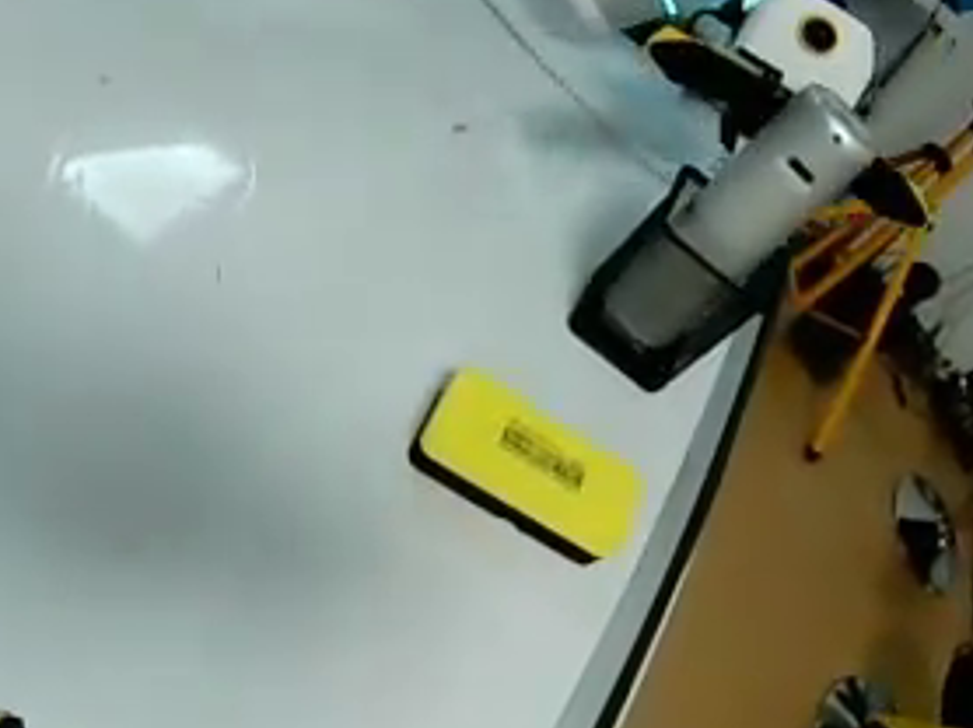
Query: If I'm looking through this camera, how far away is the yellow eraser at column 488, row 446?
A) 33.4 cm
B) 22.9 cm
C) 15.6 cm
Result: A)
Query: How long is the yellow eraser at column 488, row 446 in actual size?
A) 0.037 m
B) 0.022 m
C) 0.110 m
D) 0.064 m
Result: C)
